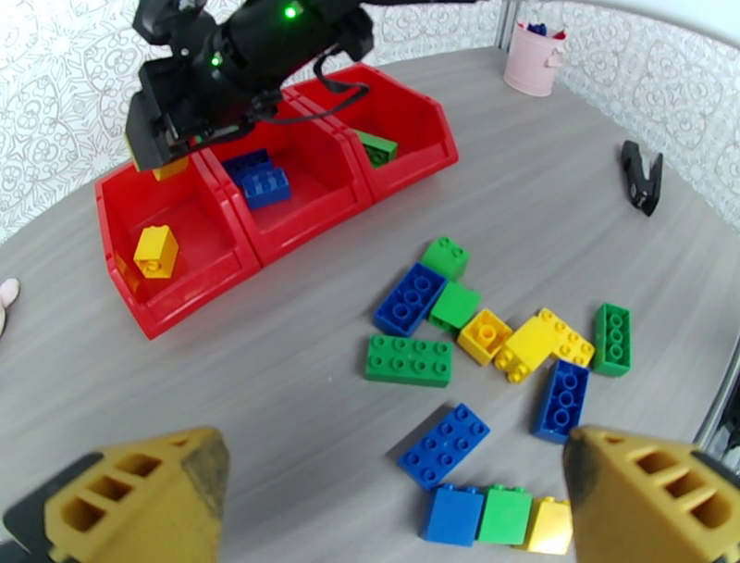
the red three-compartment tray @ (x=278, y=247) forward separation from the fingertips along the tool axis = 23.9 centimetres
the red three-compartment tray @ (x=278, y=247) lateral offset from jaws = 9.4 centimetres left
